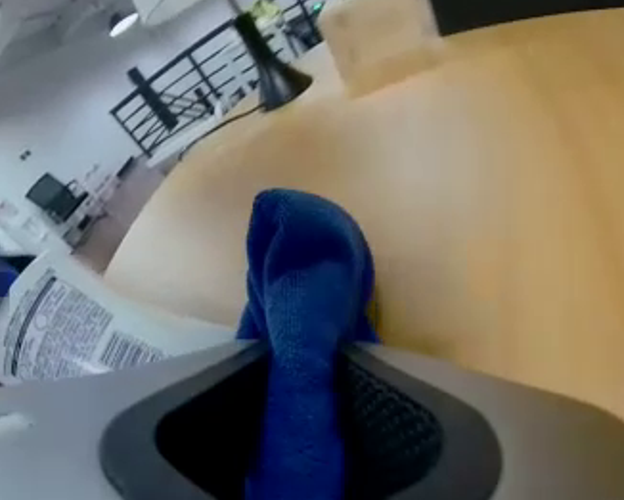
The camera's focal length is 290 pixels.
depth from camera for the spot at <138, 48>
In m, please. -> Approximately 3.42 metres.
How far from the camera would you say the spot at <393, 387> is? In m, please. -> Approximately 0.08 metres.
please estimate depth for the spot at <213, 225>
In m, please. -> Approximately 0.26 metres.
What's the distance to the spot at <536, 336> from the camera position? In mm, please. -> Approximately 96 millimetres.
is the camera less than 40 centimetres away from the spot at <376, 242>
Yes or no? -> Yes.
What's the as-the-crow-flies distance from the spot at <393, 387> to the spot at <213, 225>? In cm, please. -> Approximately 23 centimetres.
